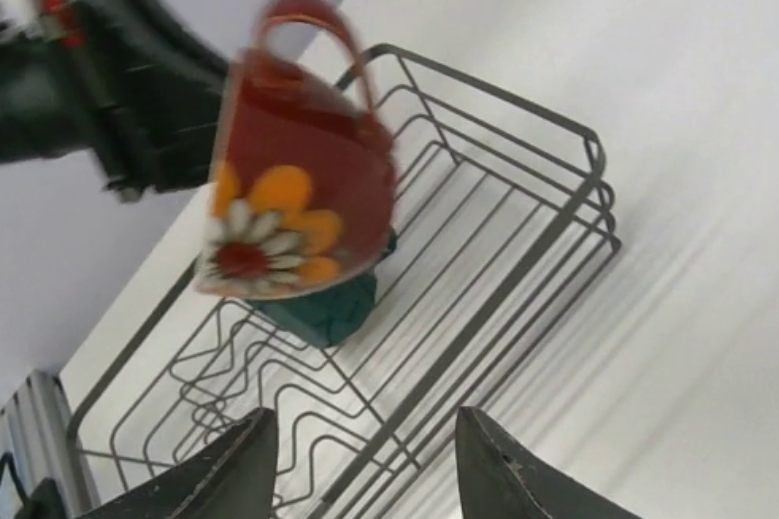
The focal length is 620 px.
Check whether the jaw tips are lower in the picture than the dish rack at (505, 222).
Yes
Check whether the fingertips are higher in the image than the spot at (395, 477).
Yes
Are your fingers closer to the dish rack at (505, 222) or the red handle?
The red handle
